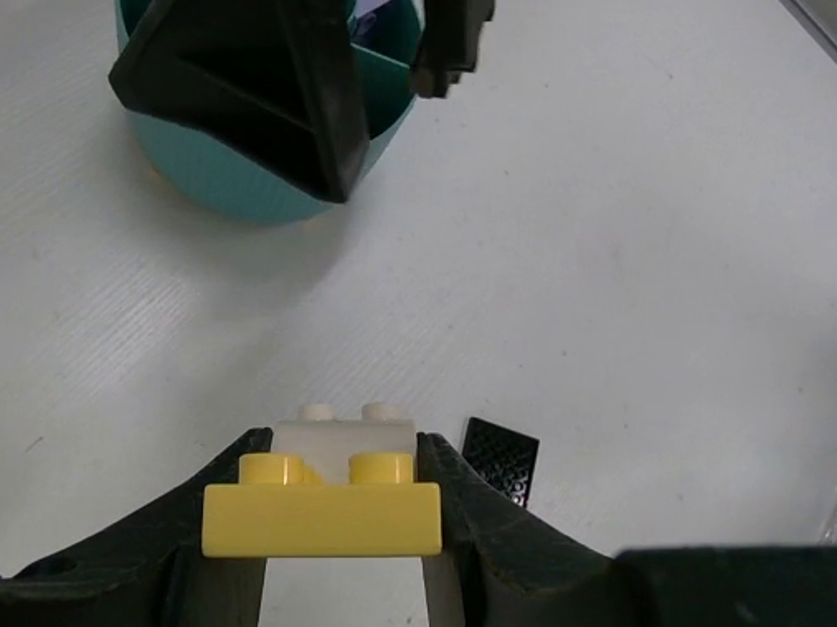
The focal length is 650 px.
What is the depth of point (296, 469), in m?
0.10
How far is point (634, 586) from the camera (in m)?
0.04
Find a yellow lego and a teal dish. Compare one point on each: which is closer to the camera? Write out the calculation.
Yellow lego: at (281, 512), depth ≈ 8.8 cm
Teal dish: at (203, 167), depth ≈ 30.9 cm
Compare the depths: 8.8 < 30.9
Answer: yellow lego
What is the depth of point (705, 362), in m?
0.46
